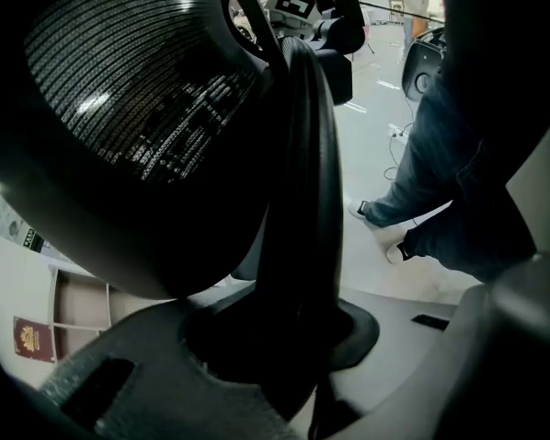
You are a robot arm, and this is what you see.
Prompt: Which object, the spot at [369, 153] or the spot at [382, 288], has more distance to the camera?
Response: The spot at [369, 153]

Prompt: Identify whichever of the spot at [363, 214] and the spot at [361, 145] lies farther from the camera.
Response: The spot at [361, 145]

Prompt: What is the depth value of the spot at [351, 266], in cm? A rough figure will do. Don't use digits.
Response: Eighty-one centimetres

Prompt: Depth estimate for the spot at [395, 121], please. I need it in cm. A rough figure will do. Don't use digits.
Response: Ninety centimetres

